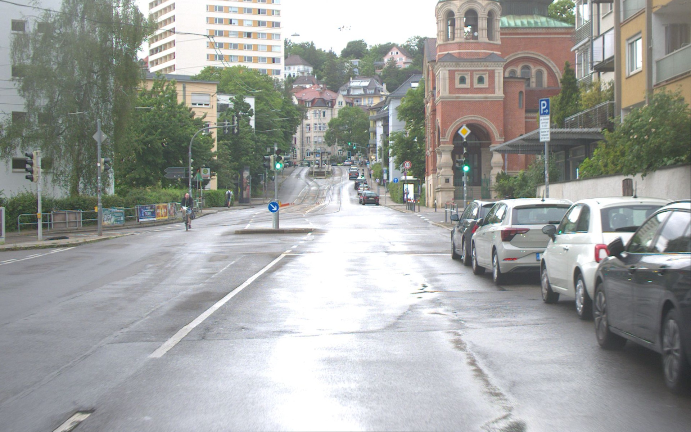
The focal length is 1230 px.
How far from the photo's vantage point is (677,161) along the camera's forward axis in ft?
84.0

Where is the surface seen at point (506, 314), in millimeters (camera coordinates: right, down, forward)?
(2249, 1403, 16943)

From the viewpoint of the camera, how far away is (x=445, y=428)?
8878 millimetres

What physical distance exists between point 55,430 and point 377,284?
13.7 meters

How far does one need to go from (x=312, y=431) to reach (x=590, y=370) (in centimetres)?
396

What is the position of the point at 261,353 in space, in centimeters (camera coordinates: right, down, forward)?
(-86, 149, 1300)

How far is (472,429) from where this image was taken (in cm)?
883

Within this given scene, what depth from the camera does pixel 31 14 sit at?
74.4 m

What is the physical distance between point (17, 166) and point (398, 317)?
6057 centimetres

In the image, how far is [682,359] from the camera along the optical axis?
9.46m

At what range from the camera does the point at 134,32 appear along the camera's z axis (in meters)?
68.7

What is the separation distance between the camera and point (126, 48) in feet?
228

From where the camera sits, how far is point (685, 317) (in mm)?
9317

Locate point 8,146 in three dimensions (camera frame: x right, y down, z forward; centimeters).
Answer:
(-1994, -387, 7351)

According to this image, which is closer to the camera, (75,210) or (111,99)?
(75,210)

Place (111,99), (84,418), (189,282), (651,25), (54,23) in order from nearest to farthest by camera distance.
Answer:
(84,418) → (189,282) → (651,25) → (111,99) → (54,23)

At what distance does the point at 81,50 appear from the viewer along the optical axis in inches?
2683

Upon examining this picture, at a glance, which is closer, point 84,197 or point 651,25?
point 651,25

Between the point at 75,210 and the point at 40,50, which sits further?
the point at 40,50

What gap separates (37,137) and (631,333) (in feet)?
208

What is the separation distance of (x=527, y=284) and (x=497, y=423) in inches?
445

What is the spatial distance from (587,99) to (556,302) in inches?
1532

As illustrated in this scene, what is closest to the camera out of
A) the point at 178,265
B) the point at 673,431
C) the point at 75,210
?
the point at 673,431
